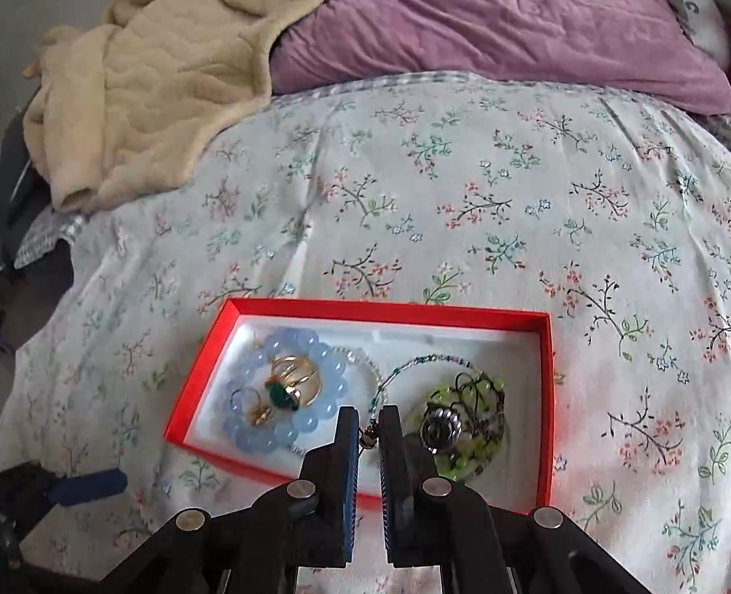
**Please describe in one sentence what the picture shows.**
A black two-jawed gripper is positioned over an open red box of assorted jewellery, which rests on white floral fabric with beige and pink fabrics behind it.

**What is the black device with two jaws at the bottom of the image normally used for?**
Grasping and picking up objects.

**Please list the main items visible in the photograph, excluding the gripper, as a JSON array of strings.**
["open red box with a white interior", "light blue beaded bracelet", "gold-coloured ring with a green stone", "beaded strands", "floral fabric", "beige quilted fabric", "pink fabric"]

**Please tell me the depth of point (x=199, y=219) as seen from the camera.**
38.8 cm

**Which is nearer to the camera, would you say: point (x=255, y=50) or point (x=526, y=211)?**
Point (x=526, y=211)

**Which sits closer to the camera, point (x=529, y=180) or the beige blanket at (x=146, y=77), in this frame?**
Point (x=529, y=180)

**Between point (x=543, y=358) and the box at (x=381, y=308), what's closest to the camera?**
Point (x=543, y=358)

